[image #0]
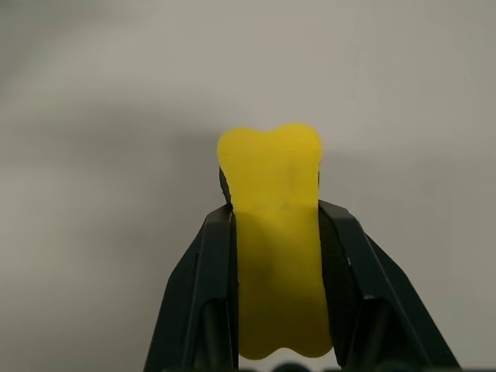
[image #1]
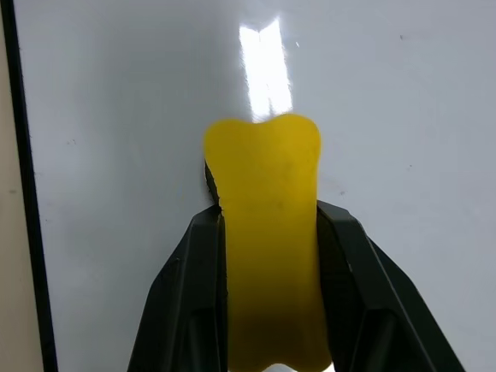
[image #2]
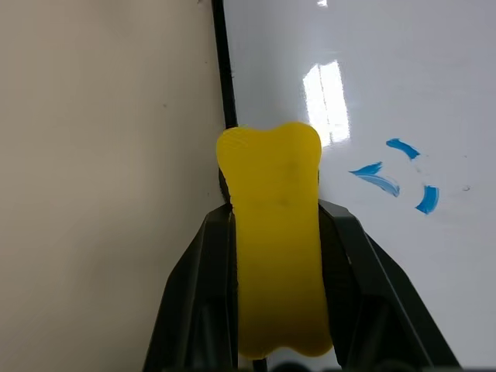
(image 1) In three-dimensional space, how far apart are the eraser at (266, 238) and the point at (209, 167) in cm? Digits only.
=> 2.3
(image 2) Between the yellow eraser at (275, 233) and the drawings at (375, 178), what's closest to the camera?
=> yellow eraser
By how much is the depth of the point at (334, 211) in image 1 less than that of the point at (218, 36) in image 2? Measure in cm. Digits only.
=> 2.3
